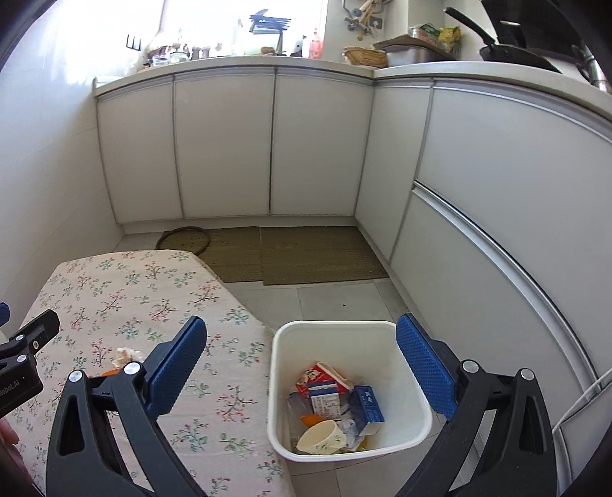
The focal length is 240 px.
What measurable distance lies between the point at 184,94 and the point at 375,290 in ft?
3.444

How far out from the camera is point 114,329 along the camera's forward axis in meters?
0.304

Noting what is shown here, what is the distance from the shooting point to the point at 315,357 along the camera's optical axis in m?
0.419

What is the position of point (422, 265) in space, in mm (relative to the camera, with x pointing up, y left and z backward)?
(-37, -349, -618)

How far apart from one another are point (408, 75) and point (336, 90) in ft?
1.049

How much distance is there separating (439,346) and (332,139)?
95.8cm

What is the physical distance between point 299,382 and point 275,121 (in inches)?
34.24

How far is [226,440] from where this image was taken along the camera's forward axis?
207 mm

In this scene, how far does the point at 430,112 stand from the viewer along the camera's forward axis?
1.627 feet

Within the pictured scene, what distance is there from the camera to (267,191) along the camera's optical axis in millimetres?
985

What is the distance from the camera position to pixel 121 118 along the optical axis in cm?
64.7

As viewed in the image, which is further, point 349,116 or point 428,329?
point 349,116

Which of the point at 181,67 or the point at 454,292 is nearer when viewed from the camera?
the point at 454,292

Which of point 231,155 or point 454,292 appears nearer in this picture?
point 454,292

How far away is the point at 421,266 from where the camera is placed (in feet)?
2.040

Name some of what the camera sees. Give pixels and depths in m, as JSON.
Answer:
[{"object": "white bin", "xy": [285, 337], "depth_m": 0.359}]

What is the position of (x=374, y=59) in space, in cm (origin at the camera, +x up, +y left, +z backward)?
(82.4, -31.0, -71.8)

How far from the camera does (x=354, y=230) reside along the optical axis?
116.3 cm
